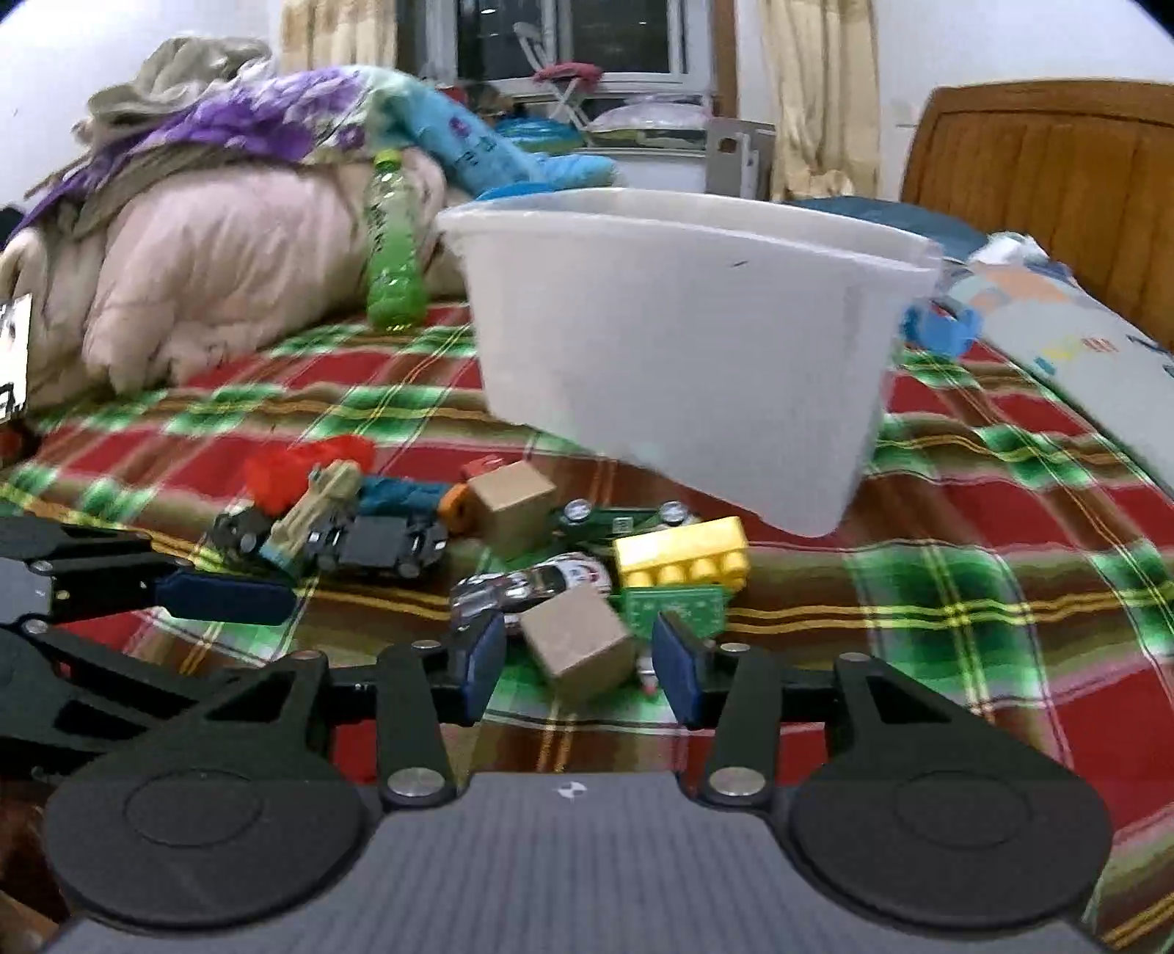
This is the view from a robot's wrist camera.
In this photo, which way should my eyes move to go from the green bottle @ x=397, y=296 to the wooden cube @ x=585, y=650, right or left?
Right
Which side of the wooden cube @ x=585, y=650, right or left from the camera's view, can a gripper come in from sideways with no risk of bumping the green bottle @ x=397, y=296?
Right
